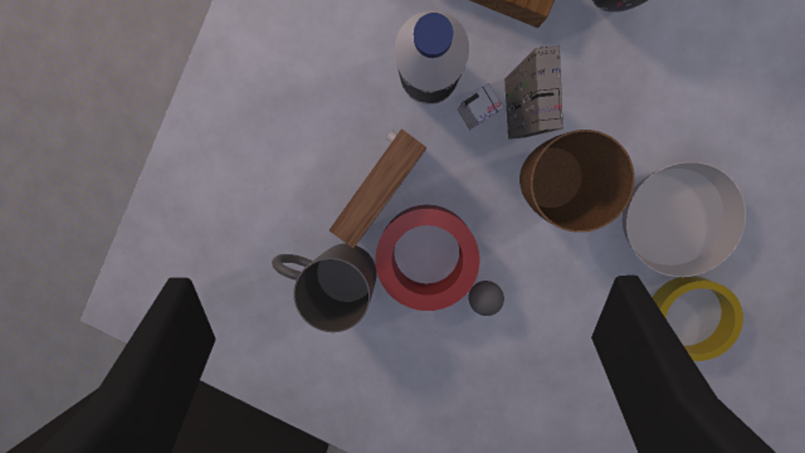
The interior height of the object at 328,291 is 90 mm.
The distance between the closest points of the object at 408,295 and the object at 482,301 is 8 mm.
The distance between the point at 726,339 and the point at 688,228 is 130 mm.
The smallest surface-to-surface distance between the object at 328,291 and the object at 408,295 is 5 mm.
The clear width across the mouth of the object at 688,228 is 123 mm.
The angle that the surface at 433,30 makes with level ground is 0°.
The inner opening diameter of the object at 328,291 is 73 mm.
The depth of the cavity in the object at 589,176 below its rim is 99 mm.
